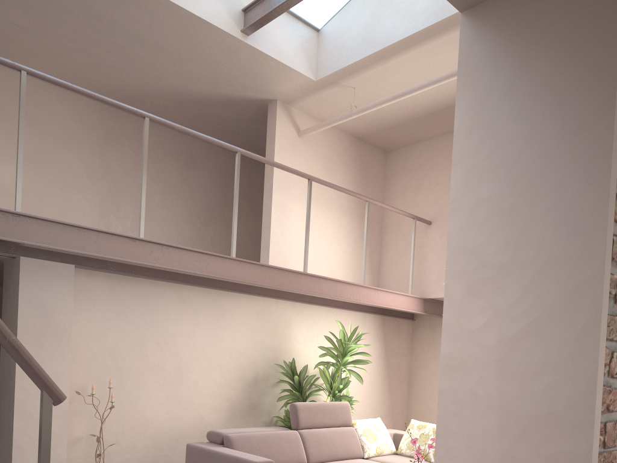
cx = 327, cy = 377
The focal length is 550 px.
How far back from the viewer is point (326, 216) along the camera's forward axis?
6739 millimetres

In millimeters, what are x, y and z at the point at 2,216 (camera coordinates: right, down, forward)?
(-2134, -1058, 3594)

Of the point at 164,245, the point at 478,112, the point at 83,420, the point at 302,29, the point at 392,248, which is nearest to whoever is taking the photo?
the point at 478,112

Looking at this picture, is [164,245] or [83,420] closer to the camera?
[164,245]

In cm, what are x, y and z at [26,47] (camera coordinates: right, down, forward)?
(-293, -322, 534)

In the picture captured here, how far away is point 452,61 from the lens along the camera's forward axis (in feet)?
17.0

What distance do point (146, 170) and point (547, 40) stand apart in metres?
3.69

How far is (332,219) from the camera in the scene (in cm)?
681

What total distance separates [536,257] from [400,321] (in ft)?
21.5

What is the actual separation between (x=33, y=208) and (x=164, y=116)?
196 centimetres

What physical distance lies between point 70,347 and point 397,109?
14.4 feet

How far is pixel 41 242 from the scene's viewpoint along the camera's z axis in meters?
3.77

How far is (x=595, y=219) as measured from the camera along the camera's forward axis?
1137 mm

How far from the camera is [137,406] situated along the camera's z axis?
5061 mm

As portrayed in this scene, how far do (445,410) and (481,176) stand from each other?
578 mm

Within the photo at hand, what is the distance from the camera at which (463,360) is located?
135 cm

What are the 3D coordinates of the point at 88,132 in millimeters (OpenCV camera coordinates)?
(-2776, -2850, 6367)

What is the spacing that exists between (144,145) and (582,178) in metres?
3.91

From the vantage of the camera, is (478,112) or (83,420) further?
(83,420)

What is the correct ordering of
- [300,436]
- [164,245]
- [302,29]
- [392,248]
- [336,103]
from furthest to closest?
1. [392,248]
2. [336,103]
3. [302,29]
4. [300,436]
5. [164,245]

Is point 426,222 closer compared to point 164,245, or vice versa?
point 164,245

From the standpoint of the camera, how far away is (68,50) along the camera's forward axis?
5.35 metres

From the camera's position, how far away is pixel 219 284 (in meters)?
5.59
